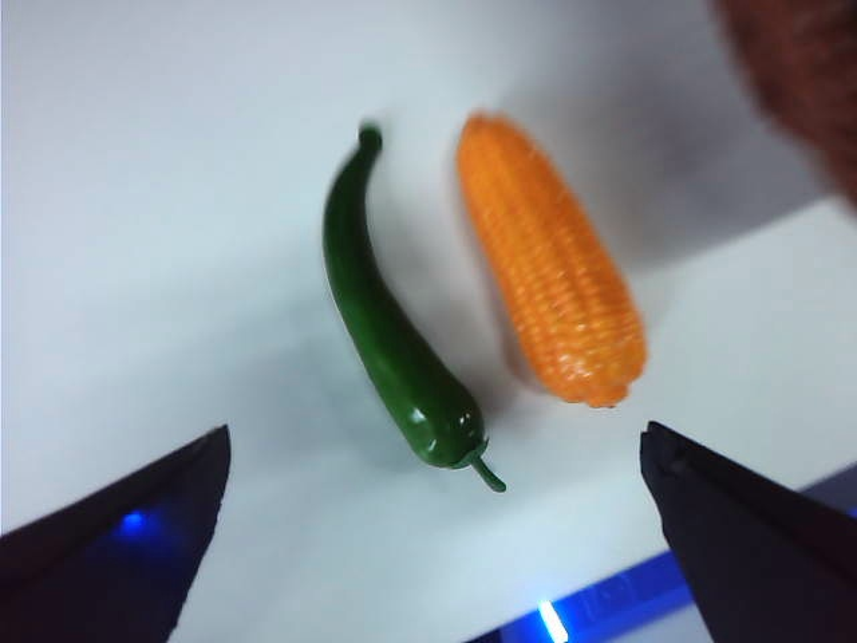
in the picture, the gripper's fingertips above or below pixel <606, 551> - above
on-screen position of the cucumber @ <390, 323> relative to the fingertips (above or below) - above
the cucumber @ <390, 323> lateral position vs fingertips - left: 1.9 cm
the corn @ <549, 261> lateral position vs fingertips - right: 4.1 cm
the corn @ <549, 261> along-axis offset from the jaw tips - 10.2 cm
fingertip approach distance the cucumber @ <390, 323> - 10.8 cm
